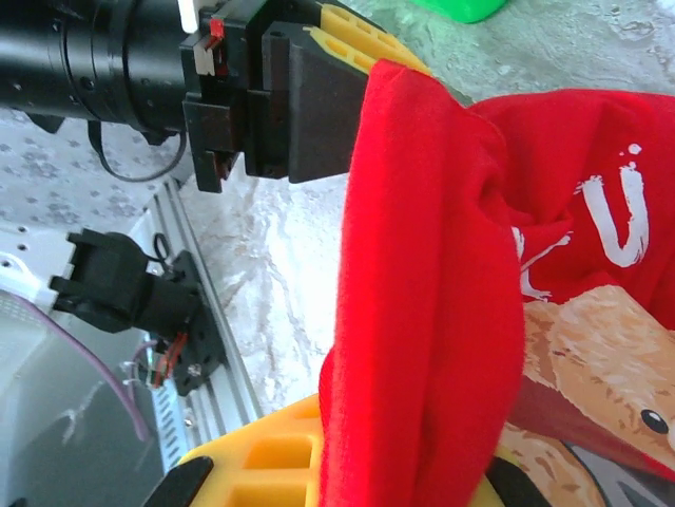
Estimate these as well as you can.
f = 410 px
Q1. As seen in the photo, which lies farther from the camera: the point at (x=4, y=383) or the point at (x=205, y=275)?
A. the point at (x=205, y=275)
B. the point at (x=4, y=383)
A1. B

Q2. the point at (x=639, y=22) further than 28 inches from cam
A. Yes
B. No
A2. B

Q3. The point at (x=249, y=221) closer than the point at (x=175, y=121)?
A. No
B. Yes
A3. A

Q4. Range to the point at (x=121, y=408)?
A. 20.0 inches
B. 11.5 inches
A4. A

